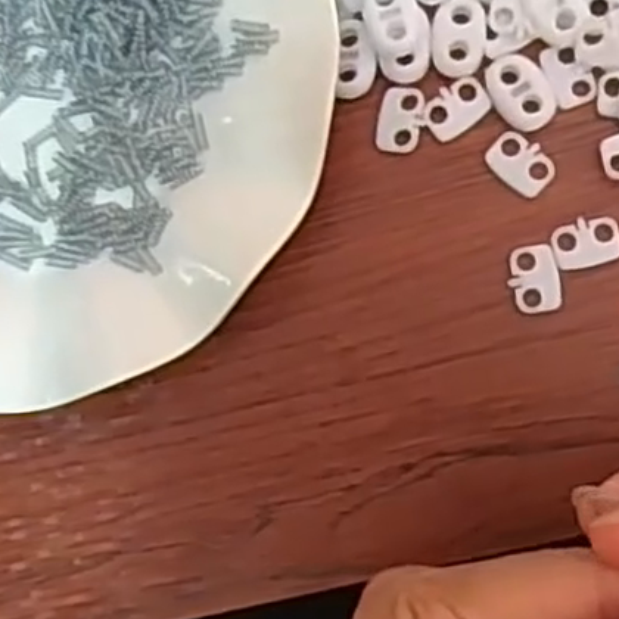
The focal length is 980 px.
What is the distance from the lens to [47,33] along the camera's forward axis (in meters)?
0.295

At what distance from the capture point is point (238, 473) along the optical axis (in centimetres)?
27.8

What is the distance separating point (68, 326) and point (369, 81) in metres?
0.110

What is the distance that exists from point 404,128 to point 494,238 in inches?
1.59

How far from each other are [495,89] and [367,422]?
10.0 centimetres

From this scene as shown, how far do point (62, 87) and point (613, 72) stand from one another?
159 millimetres

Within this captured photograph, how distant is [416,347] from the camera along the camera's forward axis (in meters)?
0.276

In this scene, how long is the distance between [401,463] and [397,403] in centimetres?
1.7

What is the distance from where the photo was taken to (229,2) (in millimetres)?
282

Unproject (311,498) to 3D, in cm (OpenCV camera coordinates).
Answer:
(0.1, 5.3, 27.4)

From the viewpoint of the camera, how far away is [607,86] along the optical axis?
27.4cm

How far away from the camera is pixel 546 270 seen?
0.271 m

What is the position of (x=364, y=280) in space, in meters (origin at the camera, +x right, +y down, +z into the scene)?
(0.016, -0.008, 0.279)

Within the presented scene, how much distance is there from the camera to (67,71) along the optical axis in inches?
11.52

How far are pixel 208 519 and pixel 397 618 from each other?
4.09 inches

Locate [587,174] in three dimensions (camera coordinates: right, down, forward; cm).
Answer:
(7.7, -3.7, 27.3)

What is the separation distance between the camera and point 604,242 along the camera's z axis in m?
0.270

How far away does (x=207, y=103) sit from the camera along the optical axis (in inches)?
11.17
